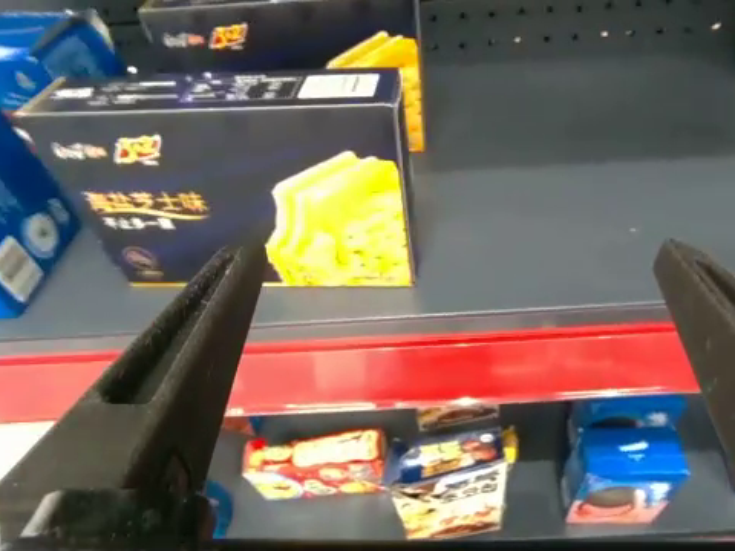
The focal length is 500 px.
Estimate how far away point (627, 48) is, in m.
0.427
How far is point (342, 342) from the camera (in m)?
0.247
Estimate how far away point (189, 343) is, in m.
0.089
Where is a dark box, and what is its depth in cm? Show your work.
Position in the image: (195, 159)
Endpoints: (58, 178), (409, 178)
Apparent size = 409 − 58 = 351 px
Physical size ≈ 15.8 cm
Depth = focal length × physical size / apparent size = 500 × 15.8 / 351 = 22.5 cm
